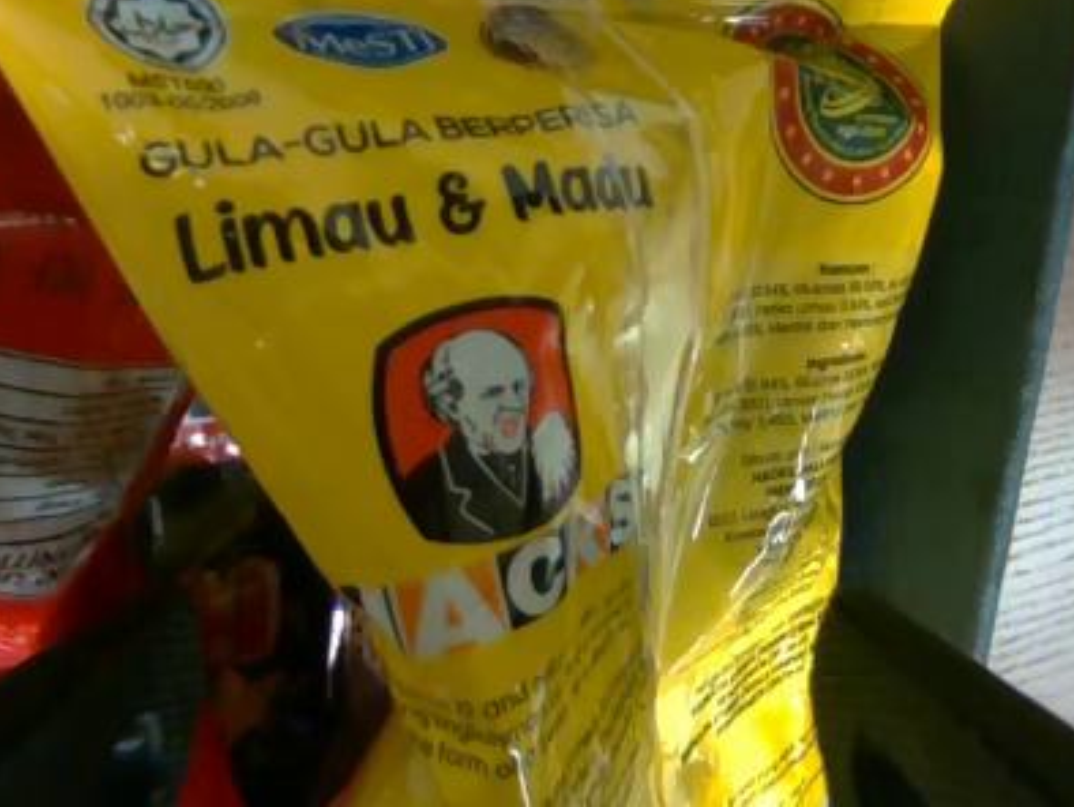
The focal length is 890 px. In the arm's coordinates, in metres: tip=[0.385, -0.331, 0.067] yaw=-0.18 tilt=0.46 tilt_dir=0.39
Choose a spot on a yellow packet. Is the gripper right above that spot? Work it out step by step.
Yellow packet: pixel (483, 121)
Going straight down, the gripper lands at: (347, 429)
Gap right in the picture ≈ -0.007 m, after correcting for the viewing angle (in raw pixels, the point is right of the landing spot)
Gap up in the picture ≈ 0.053 m
Picture right, in the arm's axes = (cos(yaw), sin(yaw)) = (cos(-0.18), sin(-0.18)) = (0.984, -0.179)
Picture up, in the arm's axes = (-sin(yaw), cos(yaw)) = (0.179, 0.984)
Move = gap right × picture right + gap up × picture up = -0.007 × (0.984, -0.179) + 0.053 × (0.179, 0.984) = (0.003, 0.053) m
Goal = tip + move = (0.385, -0.331) + (0.003, 0.053) = (0.388, -0.278) m
Distance to move = √(0.003² + 0.053²) = 0.053 m
Lined up (within 0.02 m)? 0.053 ≥ 0.02, so no
